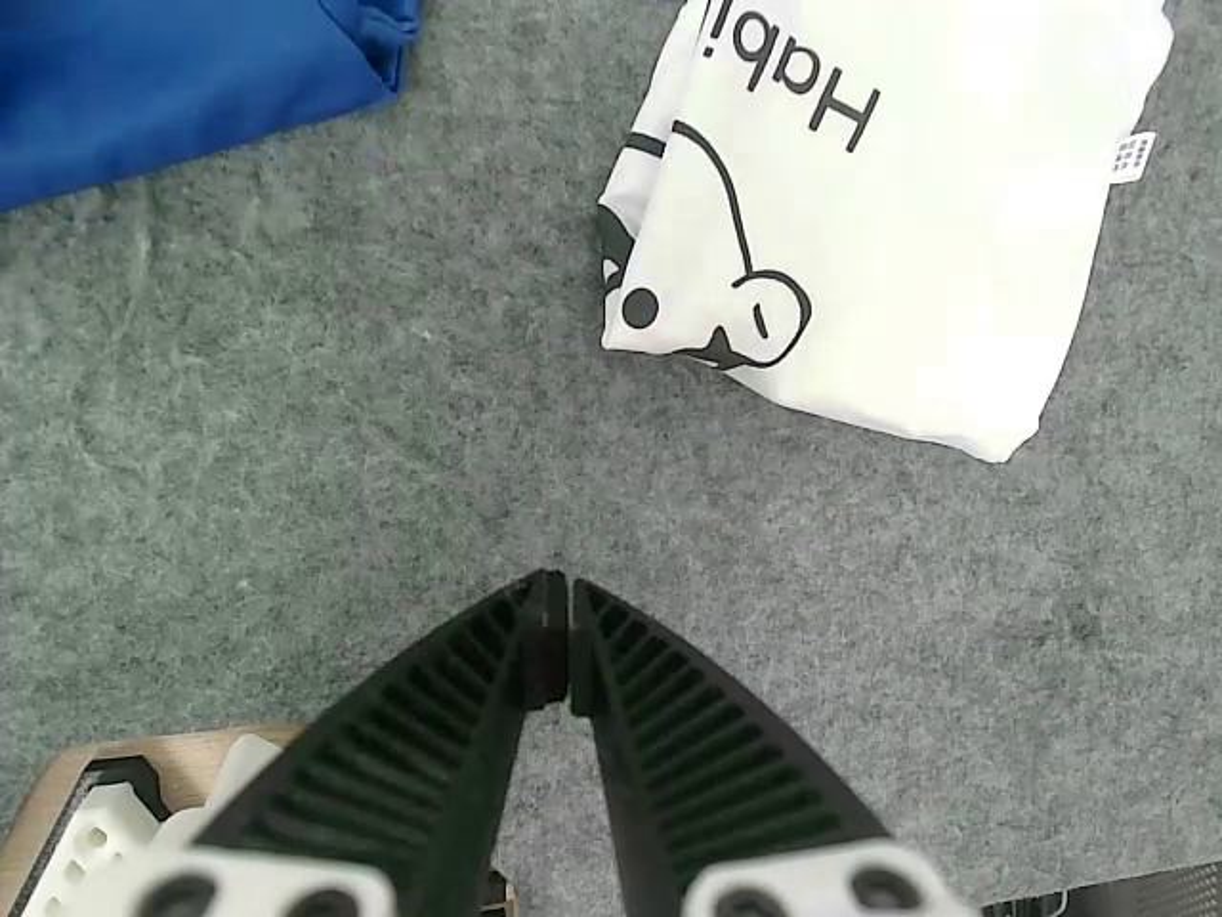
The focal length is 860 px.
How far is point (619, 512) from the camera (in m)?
0.266
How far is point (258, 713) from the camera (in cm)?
24.6
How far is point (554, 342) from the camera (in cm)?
25.5
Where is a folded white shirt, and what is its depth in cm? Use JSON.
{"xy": [898, 211], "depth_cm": 24.5}
